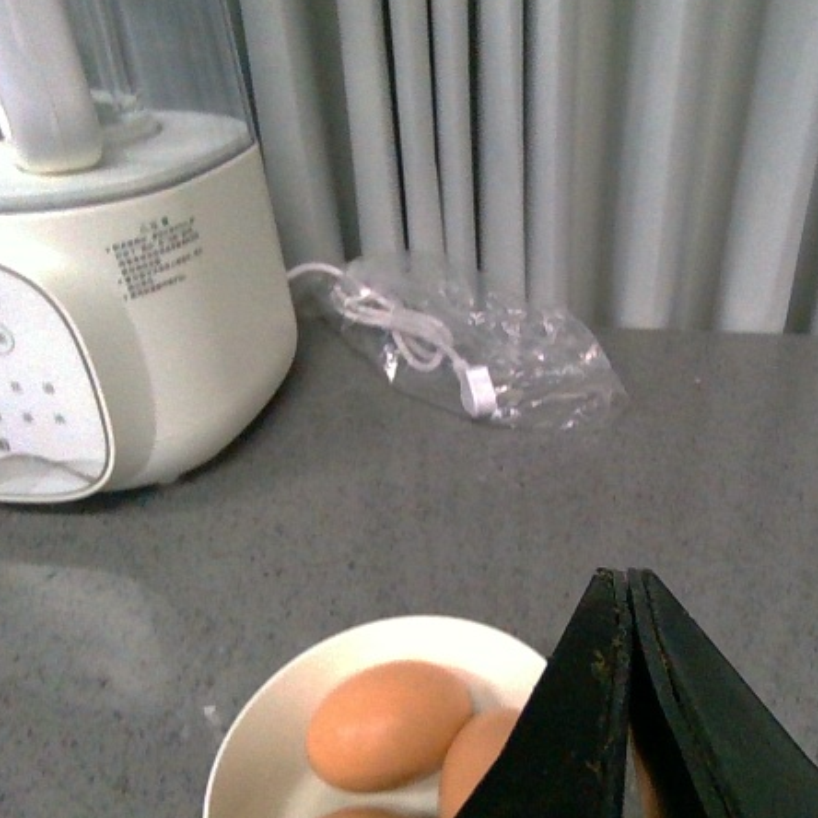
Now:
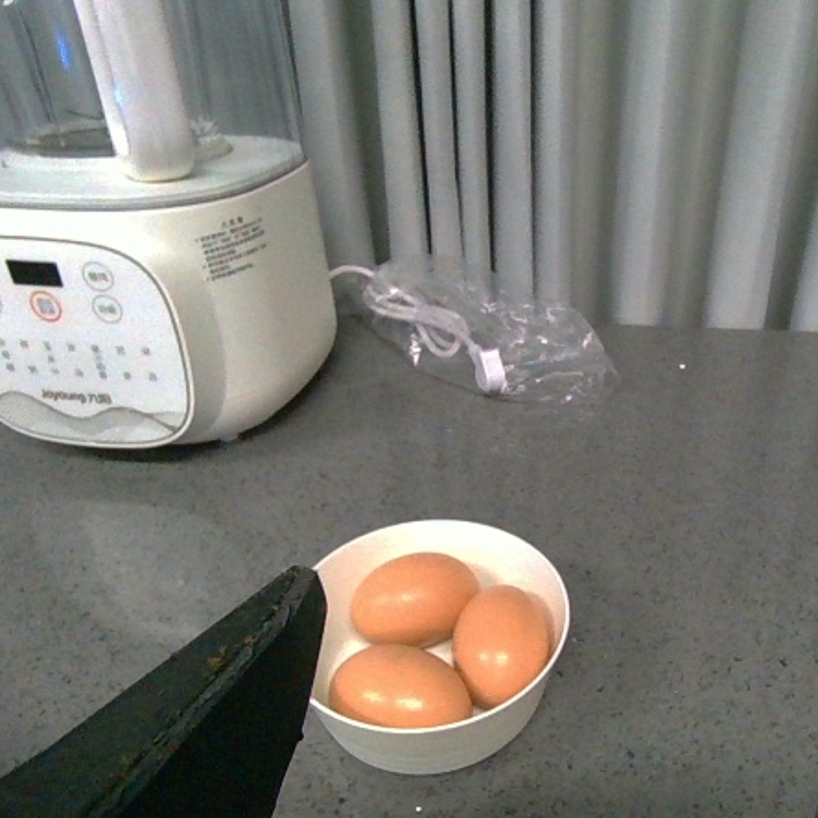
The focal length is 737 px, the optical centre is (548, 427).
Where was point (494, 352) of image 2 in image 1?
[483, 370]
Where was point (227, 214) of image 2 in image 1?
[147, 215]
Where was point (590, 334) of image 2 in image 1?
[594, 347]
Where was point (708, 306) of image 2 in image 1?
[722, 307]
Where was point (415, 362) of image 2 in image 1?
[391, 378]
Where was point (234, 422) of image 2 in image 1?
[170, 465]
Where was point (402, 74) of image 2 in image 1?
[370, 40]
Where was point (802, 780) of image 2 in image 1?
out of view
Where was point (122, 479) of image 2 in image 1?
[33, 538]
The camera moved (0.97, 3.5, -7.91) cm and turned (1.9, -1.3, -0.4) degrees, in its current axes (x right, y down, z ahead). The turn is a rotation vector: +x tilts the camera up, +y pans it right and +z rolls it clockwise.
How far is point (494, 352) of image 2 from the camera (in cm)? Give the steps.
In image 1: (483, 370)
Lens distortion: small
Without the rotation = (483, 370) rotated by (-1.9, 1.3, 0.4) degrees = (500, 394)
Disparity in y = 394 − 352 = 42 px
Pixels from centre = 394 − 427 = -33 px
Depth = (focal length × move down − pixels from centre × move ahead) / disparity = (737 × 3.5 − (-33) × (-7.91)) / 42 = (2579.5 − 261.03) / 42 = 2318.47 / 42 = 55.2 cm
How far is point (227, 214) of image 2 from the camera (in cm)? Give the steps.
In image 1: (147, 215)
Lens distortion: small
Without the rotation = (147, 215) rotated by (-1.9, 1.3, 0.4) degrees = (173, 241)
Disparity in x = 173 − 227 = -54 px
Pixels from centre = 173 − 548 = -375 px
Depth = (focal length × move right − pixels from centre × move ahead) / disparity = (737 × 0.97 − (-375) × (-7.91)) / (-54) = (714.89 − 2966.25) / (-54) = -2251.36 / (-54) = 41.7 cm
